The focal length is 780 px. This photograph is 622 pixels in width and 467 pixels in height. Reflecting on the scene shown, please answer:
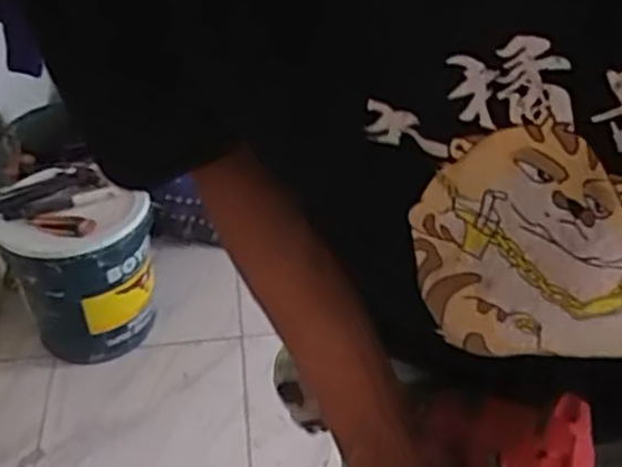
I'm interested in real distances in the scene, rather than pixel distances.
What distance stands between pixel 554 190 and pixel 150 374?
1.427 metres

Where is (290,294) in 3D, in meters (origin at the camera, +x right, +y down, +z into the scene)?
(-0.013, 0.039, 0.500)

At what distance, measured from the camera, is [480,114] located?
0.312 m

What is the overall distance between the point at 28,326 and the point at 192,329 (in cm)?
40.8

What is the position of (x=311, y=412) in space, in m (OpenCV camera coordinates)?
(0.000, 0.152, 0.663)

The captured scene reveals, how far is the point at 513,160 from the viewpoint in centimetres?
33.2

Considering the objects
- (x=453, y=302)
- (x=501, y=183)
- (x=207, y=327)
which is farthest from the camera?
(x=207, y=327)

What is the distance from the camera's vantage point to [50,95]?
221.6cm

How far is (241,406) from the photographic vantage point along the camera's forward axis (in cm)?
154.2

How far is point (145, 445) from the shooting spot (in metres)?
1.497

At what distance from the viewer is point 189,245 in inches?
74.09

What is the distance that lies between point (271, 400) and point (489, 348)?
1179 millimetres

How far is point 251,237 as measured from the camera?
491 millimetres

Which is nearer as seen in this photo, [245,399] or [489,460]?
[489,460]

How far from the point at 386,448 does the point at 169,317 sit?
1386 mm

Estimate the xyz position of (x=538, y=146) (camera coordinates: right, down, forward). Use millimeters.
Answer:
(92, -35, 317)

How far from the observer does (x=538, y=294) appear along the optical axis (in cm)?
36.0

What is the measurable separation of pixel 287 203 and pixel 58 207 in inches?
46.30

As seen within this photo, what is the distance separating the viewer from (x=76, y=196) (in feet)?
5.146

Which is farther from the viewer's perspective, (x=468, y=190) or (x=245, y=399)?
(x=245, y=399)

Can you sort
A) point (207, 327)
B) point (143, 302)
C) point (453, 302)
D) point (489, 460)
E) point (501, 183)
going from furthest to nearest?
1. point (207, 327)
2. point (143, 302)
3. point (489, 460)
4. point (453, 302)
5. point (501, 183)

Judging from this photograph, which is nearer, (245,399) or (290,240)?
(290,240)

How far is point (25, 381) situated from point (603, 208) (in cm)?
154.5
